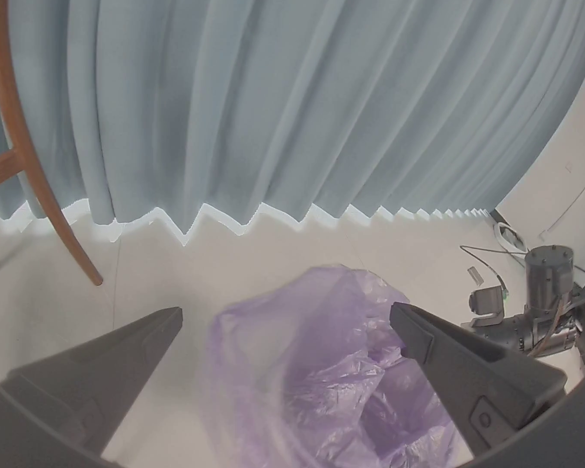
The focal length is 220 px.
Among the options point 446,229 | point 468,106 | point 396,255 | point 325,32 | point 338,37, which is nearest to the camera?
point 325,32

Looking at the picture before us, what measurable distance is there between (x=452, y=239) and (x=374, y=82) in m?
1.19

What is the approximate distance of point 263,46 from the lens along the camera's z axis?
35.7cm

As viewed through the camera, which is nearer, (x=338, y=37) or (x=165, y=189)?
(x=338, y=37)

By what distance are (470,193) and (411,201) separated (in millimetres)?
649

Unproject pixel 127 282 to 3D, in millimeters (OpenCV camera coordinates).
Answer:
(-407, 135, 482)

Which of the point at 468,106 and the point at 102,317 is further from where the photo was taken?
the point at 468,106

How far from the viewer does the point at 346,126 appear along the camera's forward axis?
0.55 meters

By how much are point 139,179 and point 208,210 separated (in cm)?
26.5

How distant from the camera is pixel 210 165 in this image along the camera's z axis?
1.978 feet

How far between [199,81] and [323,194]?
59.5cm

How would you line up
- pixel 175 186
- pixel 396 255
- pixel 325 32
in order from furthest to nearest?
1. pixel 396 255
2. pixel 175 186
3. pixel 325 32

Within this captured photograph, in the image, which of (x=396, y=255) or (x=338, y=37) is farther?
(x=396, y=255)

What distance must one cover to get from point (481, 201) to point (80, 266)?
7.838ft

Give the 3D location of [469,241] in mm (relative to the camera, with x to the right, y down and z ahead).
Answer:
(1216, 91, 1328)

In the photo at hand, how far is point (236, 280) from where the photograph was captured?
24.09 inches

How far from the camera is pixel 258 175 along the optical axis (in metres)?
0.58

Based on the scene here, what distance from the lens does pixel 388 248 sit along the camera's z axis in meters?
0.95

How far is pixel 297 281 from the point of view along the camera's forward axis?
0.67 metres

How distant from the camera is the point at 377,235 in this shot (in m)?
0.98

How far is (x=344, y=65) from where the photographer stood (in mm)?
442

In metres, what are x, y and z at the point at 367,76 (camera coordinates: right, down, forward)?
(0.187, -0.373, 0.447)

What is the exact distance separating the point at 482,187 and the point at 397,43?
4.639ft
